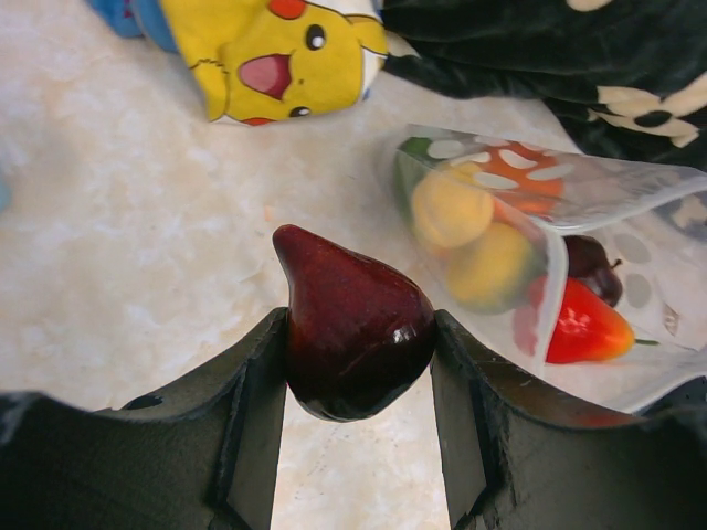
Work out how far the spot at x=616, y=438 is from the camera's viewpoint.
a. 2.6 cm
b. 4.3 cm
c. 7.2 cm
b
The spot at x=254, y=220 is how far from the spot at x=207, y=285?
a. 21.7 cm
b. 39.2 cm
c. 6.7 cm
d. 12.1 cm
c
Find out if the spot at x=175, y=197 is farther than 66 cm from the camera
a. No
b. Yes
a
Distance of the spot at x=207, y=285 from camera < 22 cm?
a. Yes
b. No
b
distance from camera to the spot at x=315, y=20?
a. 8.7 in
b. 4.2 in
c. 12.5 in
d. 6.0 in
c
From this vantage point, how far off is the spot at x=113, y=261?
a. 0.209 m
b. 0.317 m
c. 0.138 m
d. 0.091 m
b
